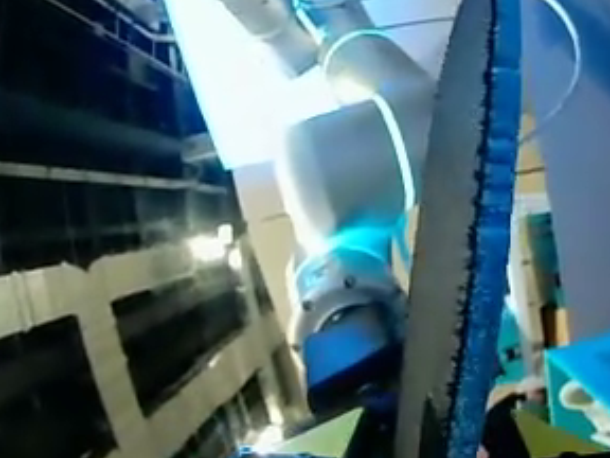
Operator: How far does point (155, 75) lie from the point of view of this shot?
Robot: Its depth is about 510 cm.
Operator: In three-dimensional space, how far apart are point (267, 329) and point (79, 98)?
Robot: ~378 cm
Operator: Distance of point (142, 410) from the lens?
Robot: The depth is 412 cm.
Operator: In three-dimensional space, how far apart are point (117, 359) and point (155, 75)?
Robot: Straight line: 322 cm.
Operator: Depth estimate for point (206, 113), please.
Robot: Its depth is about 181 cm.
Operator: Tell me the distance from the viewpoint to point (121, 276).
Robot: Around 432 cm.
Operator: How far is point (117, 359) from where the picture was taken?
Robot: Somewhere near 404 cm.
